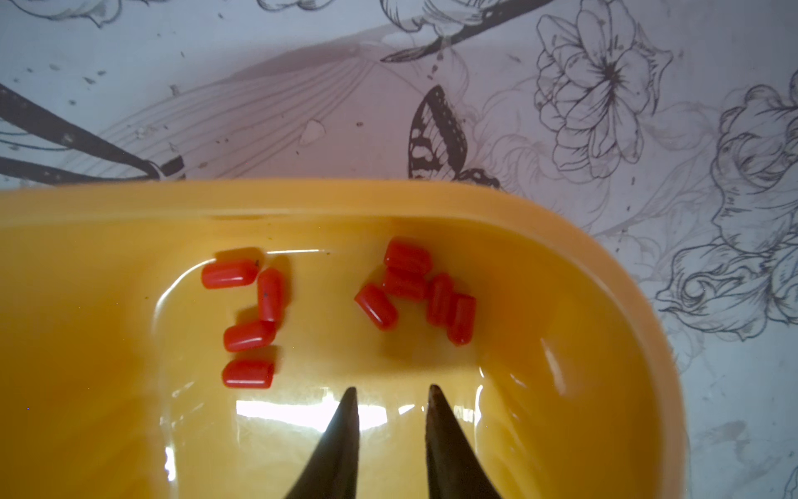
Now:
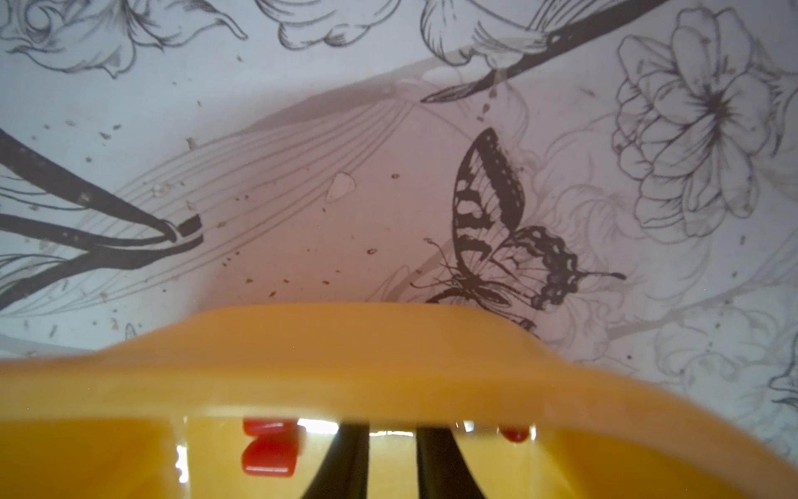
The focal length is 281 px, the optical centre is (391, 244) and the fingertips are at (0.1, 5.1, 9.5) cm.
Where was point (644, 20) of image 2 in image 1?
[556, 3]
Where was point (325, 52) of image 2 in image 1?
[298, 14]
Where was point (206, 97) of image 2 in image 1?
[189, 49]
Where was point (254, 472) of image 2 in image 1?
[234, 384]
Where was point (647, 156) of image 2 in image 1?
[561, 112]
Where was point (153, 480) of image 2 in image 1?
[135, 402]
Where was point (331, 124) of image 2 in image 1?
[303, 77]
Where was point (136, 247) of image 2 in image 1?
[120, 185]
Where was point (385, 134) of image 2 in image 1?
[351, 87]
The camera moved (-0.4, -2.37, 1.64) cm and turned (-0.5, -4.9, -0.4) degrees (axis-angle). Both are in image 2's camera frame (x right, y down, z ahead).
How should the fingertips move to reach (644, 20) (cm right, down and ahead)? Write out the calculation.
In image 1: (556, 3)
Lens distortion: small
Corrected for the turn = (556, 3) rotated by (0.5, 4.9, 0.4) degrees = (593, -14)
Parallax in x = 593 − 644 = -51 px
Pixels from centre = 593 − 391 = 202 px
Depth = (focal length × move right − pixels from centre × move ahead) / parallax = (281 × (-0.4) − 202 × 1.64) / (-51) = (-112.4 − 331.28) / (-51) = -443.68 / (-51) = 8.7 cm
Right of the camera ≈ 7.9 cm
Down from the camera ≈ -6.5 cm
Offset = (right, down, depth) − fingertips = (7.9, -6.5, 8.7) − (0.1, 5.1, 9.5) = (7.8, -11.6, -0.8) cm
Would closing now pinch that exact spot? no
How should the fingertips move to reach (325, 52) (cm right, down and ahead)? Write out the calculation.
In image 1: (298, 14)
Lens distortion: small, but non-square pixels can throw off triangulation
Estimated depth ≈ 9.1 cm
Right of the camera ≈ -2.1 cm
Down from the camera ≈ -5.8 cm
Offset = (right, down, depth) − fingertips = (-2.1, -5.8, 9.1) − (0.1, 5.1, 9.5) = (-2.2, -10.9, -0.4) cm
Would closing now pinch that exact spot? no
